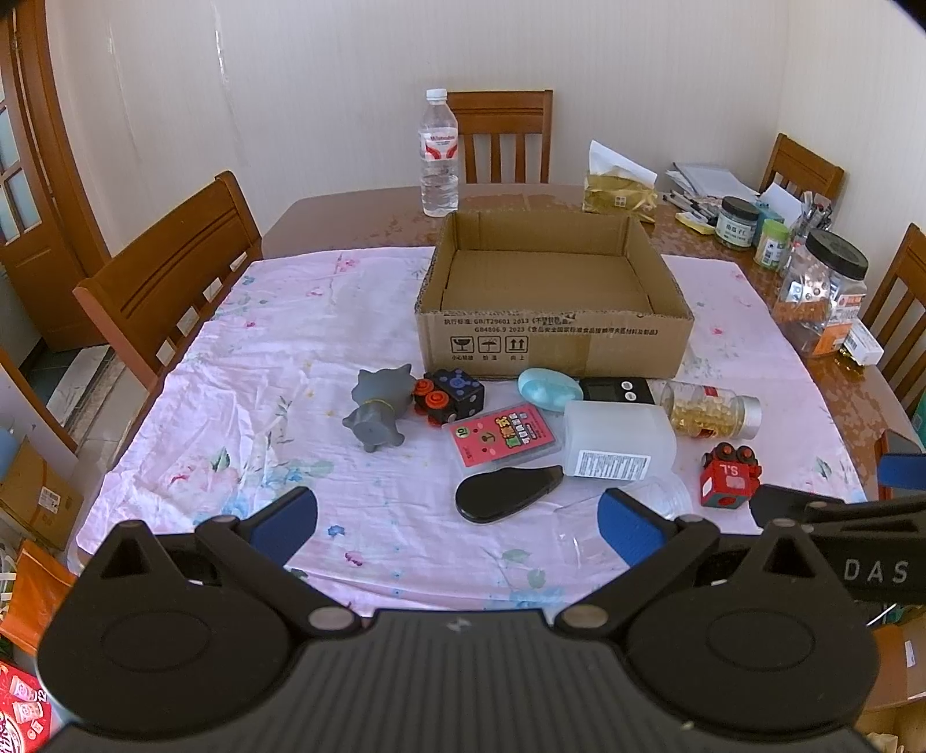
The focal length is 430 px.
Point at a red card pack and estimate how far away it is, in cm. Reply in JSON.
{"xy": [502, 435], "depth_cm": 35.3}
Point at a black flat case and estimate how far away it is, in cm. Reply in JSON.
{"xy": [507, 493], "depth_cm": 31.3}
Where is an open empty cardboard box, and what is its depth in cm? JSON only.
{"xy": [556, 342], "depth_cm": 37.3}
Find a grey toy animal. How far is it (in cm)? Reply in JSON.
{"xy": [377, 409], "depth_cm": 33.4}
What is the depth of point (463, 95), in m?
1.144
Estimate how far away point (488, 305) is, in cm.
47.2
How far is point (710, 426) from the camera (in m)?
0.324
